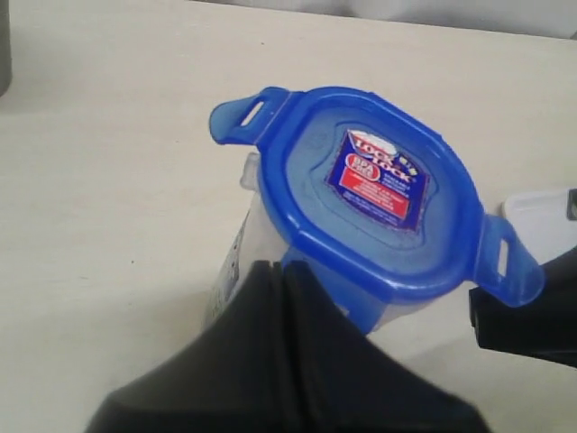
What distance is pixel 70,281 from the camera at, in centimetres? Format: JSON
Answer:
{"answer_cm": 27.9}
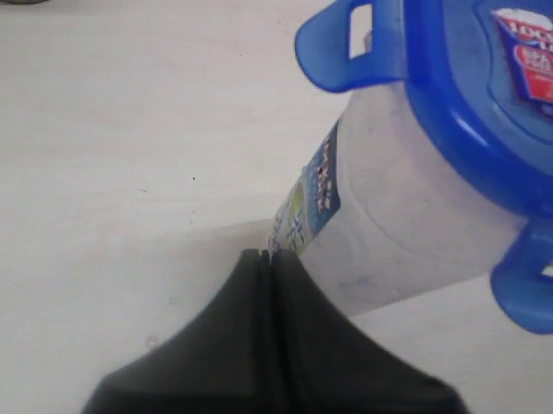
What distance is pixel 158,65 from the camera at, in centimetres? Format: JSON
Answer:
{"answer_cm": 30.1}
